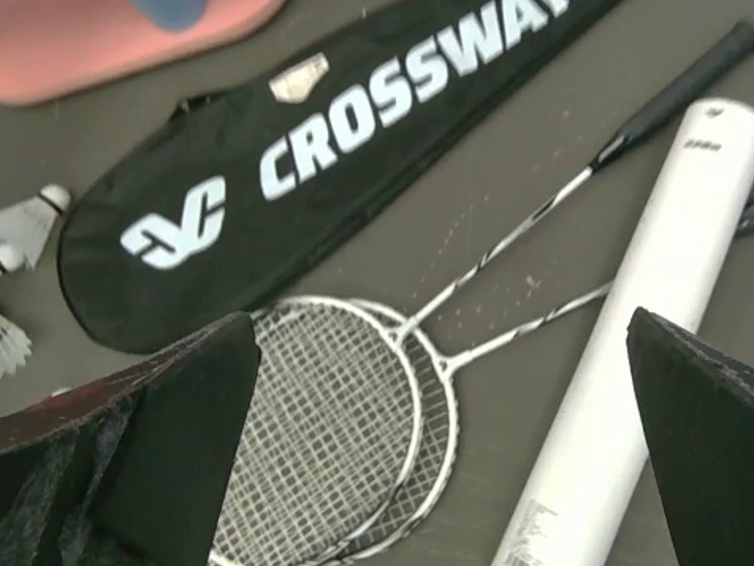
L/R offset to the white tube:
right: 2.3 inches
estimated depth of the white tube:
15.0 inches
